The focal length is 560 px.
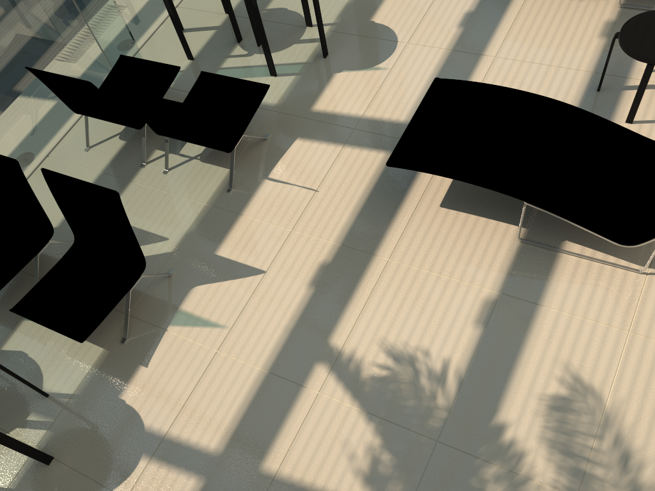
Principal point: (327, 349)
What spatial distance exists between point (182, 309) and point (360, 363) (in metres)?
1.43

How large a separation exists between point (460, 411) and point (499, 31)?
11.9 ft

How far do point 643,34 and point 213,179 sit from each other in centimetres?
338

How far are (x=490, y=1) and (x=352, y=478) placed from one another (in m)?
4.60

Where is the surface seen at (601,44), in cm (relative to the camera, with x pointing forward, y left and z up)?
(468, -230, 256)

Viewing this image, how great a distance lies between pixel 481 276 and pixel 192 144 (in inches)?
112

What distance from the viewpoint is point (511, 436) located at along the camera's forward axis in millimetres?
3325

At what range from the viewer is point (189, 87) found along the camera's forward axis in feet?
17.5

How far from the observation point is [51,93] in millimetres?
5058

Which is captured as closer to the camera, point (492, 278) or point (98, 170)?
point (492, 278)

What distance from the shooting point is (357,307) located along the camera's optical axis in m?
3.91

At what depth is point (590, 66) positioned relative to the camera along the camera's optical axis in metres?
4.59

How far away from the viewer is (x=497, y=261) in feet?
12.7

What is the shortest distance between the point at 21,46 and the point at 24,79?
25 cm

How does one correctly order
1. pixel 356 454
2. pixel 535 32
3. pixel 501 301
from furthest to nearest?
pixel 535 32 → pixel 501 301 → pixel 356 454

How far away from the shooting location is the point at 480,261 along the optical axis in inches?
154

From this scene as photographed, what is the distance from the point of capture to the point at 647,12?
4.03 metres

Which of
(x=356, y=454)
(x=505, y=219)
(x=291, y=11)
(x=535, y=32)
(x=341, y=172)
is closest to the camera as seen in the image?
(x=356, y=454)

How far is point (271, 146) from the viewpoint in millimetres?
4790

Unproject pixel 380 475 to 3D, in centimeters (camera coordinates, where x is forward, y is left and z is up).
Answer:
(335, -32, -76)

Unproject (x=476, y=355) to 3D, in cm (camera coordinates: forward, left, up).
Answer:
(360, -96, -4)

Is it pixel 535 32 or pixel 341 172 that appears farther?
pixel 535 32
